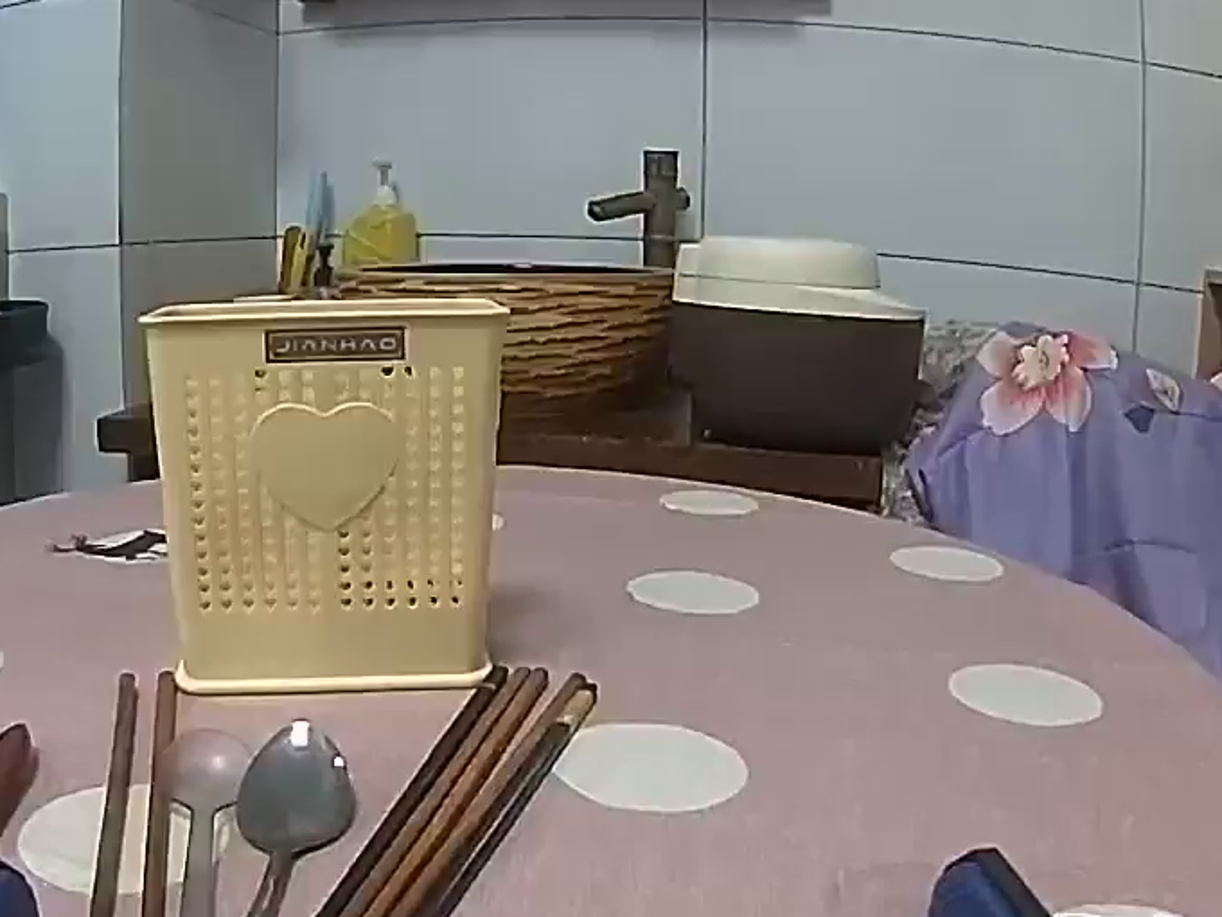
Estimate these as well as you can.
How wide should I open the fingers to get around the cream perforated utensil holder in cm? Answer in JSON. Answer: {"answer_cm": 13.0}
For this image, determine the depth of the wooden utensil located at <123, 730>. [cm] Answer in JSON. Answer: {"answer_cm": 40.6}
Please report the distance between the lens and the cream perforated utensil holder. [cm] Answer in JSON. Answer: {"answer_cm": 41.8}
